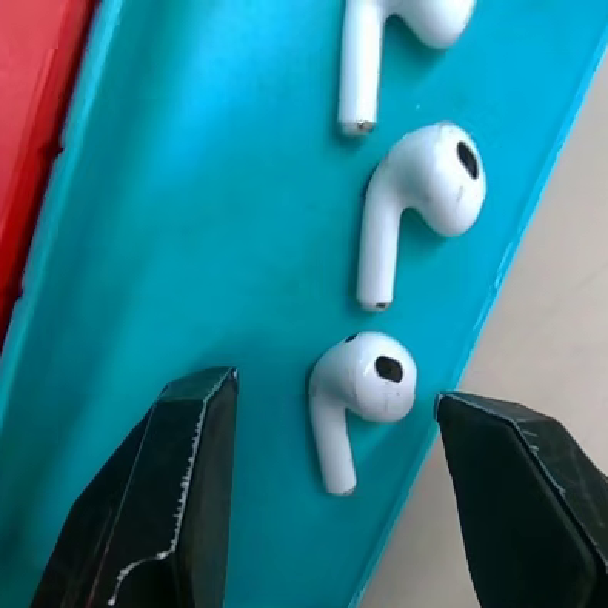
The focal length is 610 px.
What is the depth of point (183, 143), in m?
0.09
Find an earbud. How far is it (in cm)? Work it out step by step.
Position in the image: (364, 376)
Edges: (317, 451), (395, 341)
Size in pixels = √((395 − 317)² + (451 − 341)²) = 135 px
Real size ≈ 2.3 cm
Distance from the camera = focal length × real size / size in pixels = 610 × 2.3 / 135 = 10.4 cm
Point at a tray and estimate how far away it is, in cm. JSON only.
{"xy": [193, 247], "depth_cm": 9.6}
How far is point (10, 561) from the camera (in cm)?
9.3
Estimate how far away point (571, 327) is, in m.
0.11
